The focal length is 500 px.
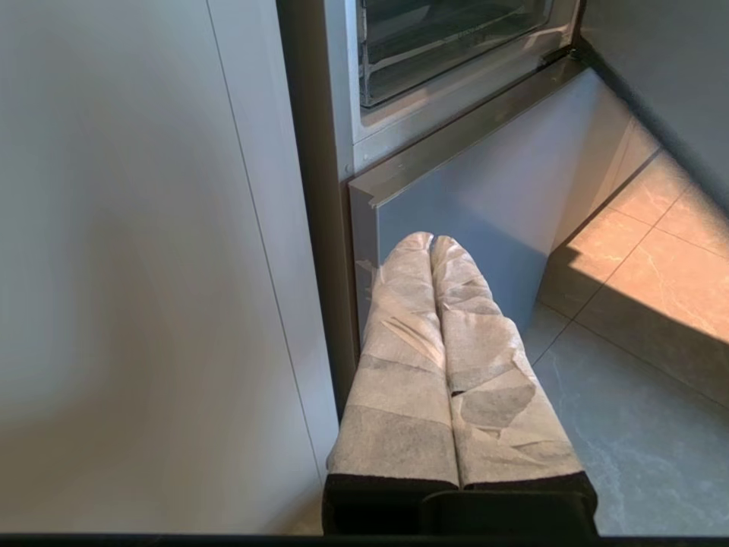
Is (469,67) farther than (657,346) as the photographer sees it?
No

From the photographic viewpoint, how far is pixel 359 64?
1.888 ft

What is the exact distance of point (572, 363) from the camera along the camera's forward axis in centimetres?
132.0

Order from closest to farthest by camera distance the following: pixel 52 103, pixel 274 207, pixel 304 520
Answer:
pixel 52 103 < pixel 274 207 < pixel 304 520

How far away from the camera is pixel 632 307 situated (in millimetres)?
1451

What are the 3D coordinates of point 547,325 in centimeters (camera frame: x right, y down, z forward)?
(53.3, 15.1, 141.3)

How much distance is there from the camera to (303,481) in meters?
0.959

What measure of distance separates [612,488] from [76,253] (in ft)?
3.794

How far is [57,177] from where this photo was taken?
360 millimetres

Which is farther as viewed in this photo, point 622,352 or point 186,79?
point 622,352

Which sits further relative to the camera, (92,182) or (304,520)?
(304,520)

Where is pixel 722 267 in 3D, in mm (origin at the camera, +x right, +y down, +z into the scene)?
(1173, -21, 1555)

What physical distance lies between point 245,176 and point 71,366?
0.778ft

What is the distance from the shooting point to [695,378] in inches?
50.12

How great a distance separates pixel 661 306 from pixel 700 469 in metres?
0.513

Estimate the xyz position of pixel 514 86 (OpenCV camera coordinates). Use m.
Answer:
(0.236, -0.293, 0.765)

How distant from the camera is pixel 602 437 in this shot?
1169mm

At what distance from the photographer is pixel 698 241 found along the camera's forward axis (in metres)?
1.637

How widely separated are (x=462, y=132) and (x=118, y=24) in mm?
441

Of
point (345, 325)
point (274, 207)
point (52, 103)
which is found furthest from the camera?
point (345, 325)

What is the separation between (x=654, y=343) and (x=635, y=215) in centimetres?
58.6

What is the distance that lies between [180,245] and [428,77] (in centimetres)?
39.8

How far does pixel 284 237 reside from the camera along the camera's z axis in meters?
0.584
